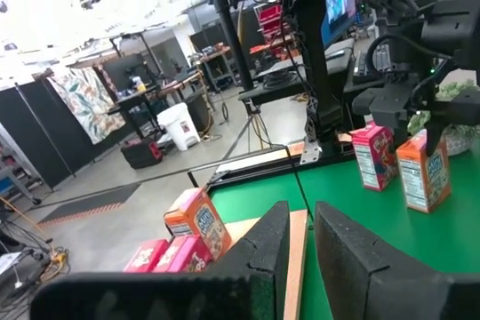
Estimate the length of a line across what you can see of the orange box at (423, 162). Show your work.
Real size: about 13.4 cm
Edges: (418, 132), (433, 209)
Size in pixels = sqrt((433 - 418)^2 + (209 - 132)^2) = 78 px
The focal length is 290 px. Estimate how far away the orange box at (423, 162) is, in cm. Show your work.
Depth = focal length * real size / size in pixels = 290 * 13.4 / 78 = 49.8 cm
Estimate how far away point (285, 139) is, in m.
3.215
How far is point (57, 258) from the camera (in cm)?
273.9
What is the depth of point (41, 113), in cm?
480.4
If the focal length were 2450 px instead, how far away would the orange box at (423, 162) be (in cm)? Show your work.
Depth = focal length * real size / size in pixels = 2450 * 13.4 / 78 = 420.9 cm
